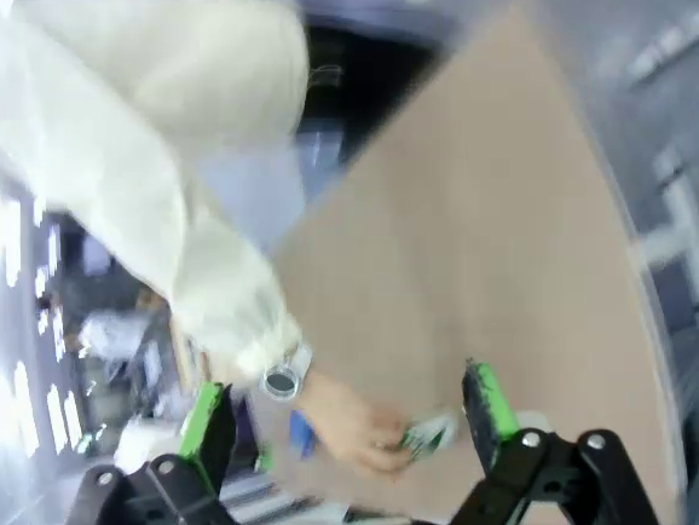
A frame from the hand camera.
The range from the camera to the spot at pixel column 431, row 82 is 563 millimetres.
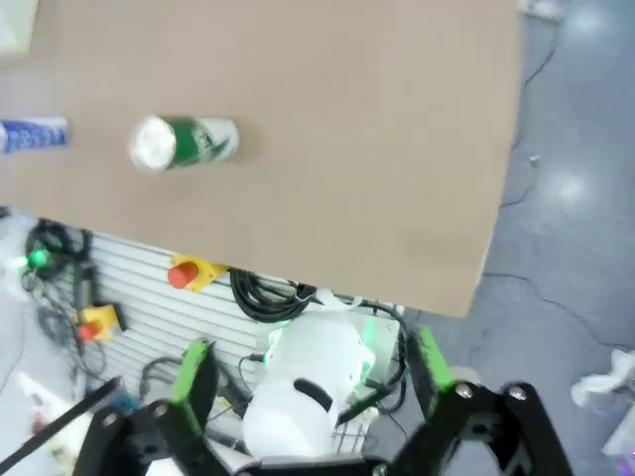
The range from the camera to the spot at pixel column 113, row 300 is 730 millimetres.
